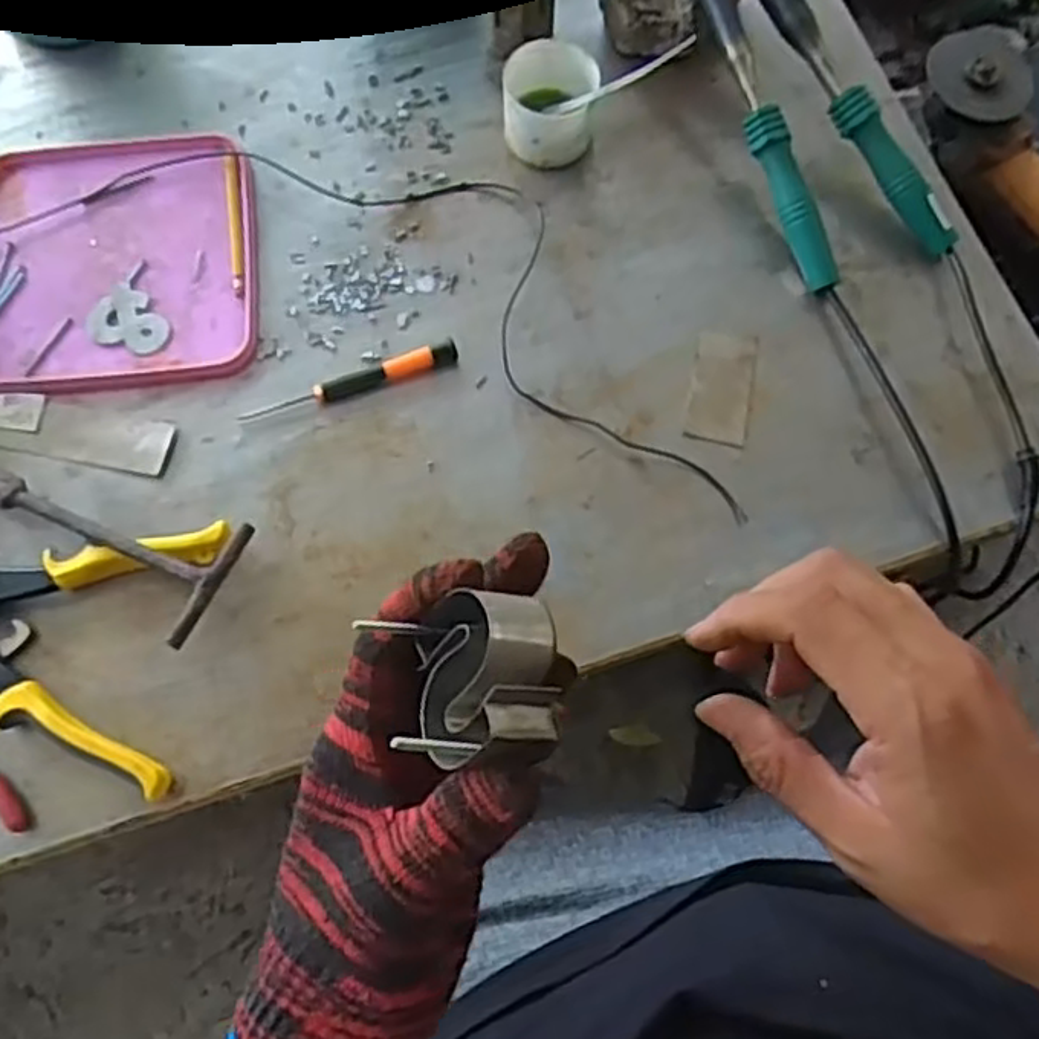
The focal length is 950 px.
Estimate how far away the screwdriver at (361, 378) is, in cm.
61.0
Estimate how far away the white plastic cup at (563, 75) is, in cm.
66.3
